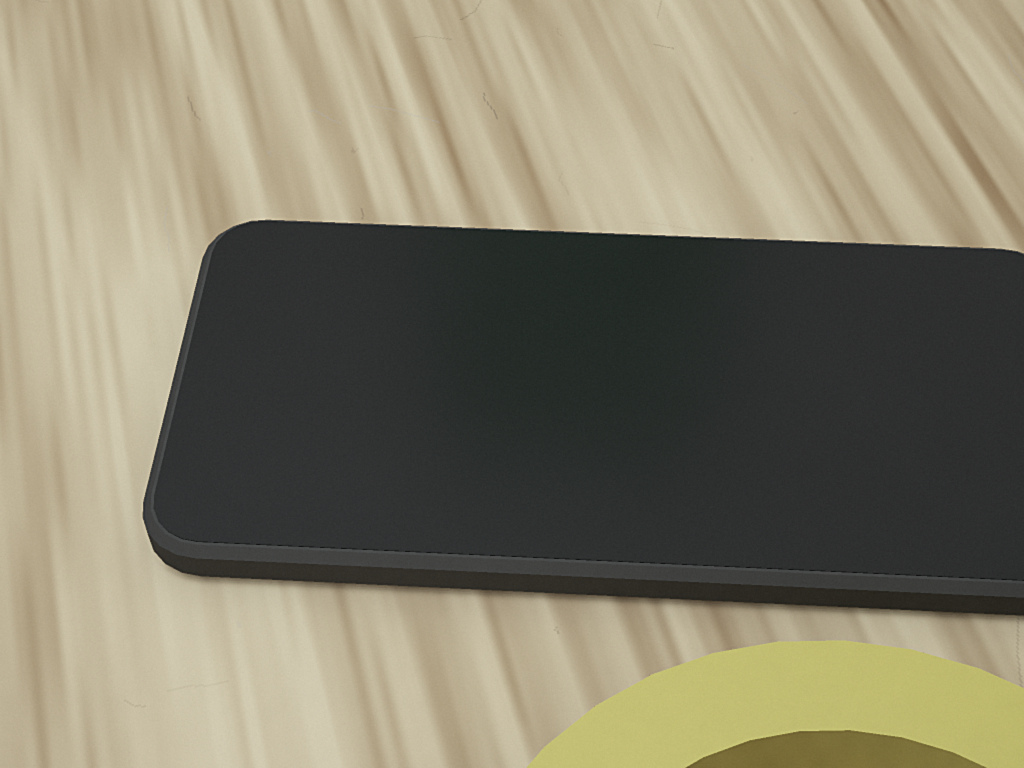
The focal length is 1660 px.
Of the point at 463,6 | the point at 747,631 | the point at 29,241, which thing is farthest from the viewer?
the point at 463,6

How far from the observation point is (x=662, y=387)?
271 millimetres

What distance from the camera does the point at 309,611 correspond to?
25.3cm

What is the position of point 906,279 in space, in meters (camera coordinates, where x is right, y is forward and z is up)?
(0.068, 0.286, 0.018)

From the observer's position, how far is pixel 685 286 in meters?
0.285

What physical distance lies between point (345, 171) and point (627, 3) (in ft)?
0.248

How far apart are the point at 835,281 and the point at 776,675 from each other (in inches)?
3.53

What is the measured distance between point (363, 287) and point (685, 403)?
6.0 centimetres

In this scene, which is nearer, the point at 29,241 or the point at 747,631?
the point at 747,631

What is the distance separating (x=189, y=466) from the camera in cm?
26.1

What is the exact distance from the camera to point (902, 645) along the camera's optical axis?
0.249 m

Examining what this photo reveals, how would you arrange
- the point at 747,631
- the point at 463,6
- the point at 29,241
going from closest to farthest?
1. the point at 747,631
2. the point at 29,241
3. the point at 463,6

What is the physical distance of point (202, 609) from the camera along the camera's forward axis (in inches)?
9.99

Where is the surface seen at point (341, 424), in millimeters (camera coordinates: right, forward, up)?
(-27, 266, -7)

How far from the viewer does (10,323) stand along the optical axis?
29.1cm

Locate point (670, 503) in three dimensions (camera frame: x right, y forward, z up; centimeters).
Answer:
(2.5, 25.6, -1.8)

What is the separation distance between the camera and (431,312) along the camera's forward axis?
28.1cm

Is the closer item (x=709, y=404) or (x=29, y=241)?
(x=709, y=404)

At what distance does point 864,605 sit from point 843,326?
0.169 ft

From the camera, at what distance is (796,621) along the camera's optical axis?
252 millimetres

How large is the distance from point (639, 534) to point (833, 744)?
49mm

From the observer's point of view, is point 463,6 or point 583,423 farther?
point 463,6

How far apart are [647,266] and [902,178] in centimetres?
6.0
